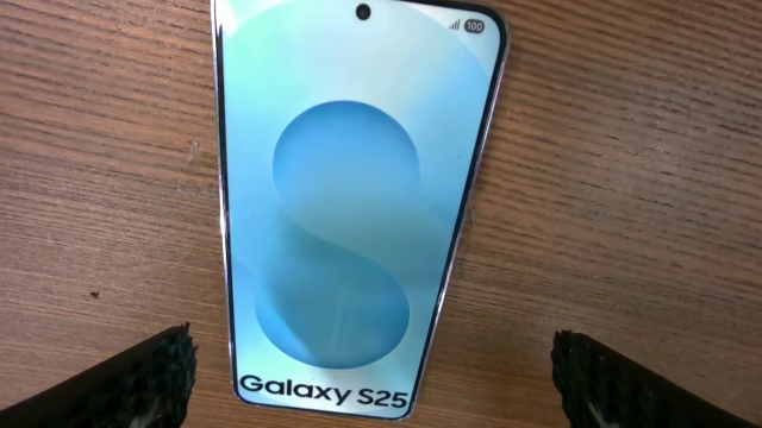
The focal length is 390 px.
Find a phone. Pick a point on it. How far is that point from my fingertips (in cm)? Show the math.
Where the fingertips would meet: at (377, 351), depth: about 9.5 cm
Phone: at (358, 81), depth: about 9.7 cm
Forward = object depth - fingertip depth = 9.7 - 9.5 = 0.2 cm
Right of the fingertips: about -0.5 cm
Down from the fingertips: about -6.7 cm
Straight-line distance = sqrt(forward^2 + right^2 + down^2) = sqrt(0.2^2 + (-0.5)^2 + (-6.7)^2) = 6.7 cm
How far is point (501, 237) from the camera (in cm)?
12.7
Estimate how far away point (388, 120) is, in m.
0.101
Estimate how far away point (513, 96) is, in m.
0.107
